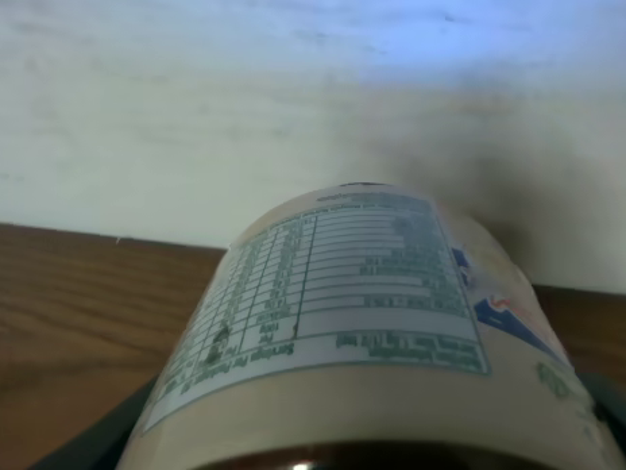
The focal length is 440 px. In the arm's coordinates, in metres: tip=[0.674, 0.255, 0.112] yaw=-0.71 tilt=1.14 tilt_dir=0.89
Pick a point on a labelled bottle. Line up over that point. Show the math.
Labelled bottle: at (359, 308)
Spot straight below the gripper: (354, 386)
Error right in the image ≈ 0.004 m
Error up in the image ≈ -0.003 m
Image right, in the arm's axes = (cos(yaw), sin(yaw)) = (cos(-0.71), sin(-0.71)) = (0.758, -0.652)
Image up, in the arm's axes = (-sin(yaw), cos(yaw)) = (0.652, 0.758)
Move = error right * image right + error up * image up = 0.004 * (0.758, -0.652) + (-0.003) * (0.652, 0.758) = (0.001, -0.005) m
Goal = tip + move = (0.674, 0.255) + (0.001, -0.005) = (0.675, 0.250) m
Length of the move = sqrt(0.001^2 + (-0.005)^2) = 0.005 m
Lined up before moving (within 0.02 m)? 0.005 < 0.02, so yes
